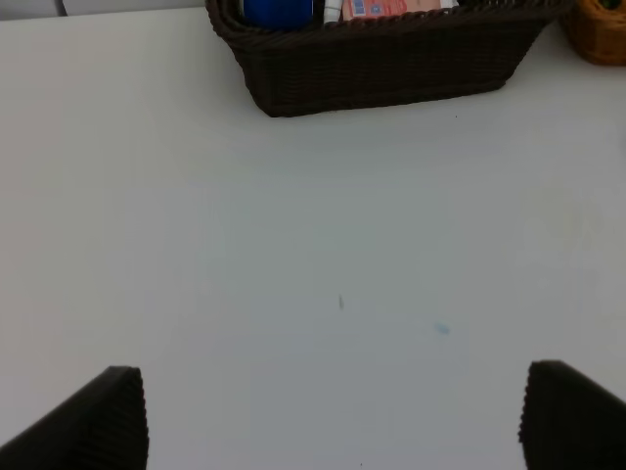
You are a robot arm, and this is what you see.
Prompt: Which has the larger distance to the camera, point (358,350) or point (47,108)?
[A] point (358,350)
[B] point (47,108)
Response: [B]

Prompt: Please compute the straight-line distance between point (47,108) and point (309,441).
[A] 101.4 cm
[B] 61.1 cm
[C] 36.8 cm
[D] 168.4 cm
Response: [C]

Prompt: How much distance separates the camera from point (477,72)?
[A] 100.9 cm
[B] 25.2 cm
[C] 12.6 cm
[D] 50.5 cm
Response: [D]

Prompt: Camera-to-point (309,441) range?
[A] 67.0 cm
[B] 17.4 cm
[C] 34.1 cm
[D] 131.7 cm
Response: [C]

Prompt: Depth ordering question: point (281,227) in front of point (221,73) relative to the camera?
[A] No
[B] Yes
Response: [B]

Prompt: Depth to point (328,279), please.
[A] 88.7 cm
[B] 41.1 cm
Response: [B]

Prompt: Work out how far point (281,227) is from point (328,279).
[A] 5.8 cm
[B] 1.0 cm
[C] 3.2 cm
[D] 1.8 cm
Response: [A]

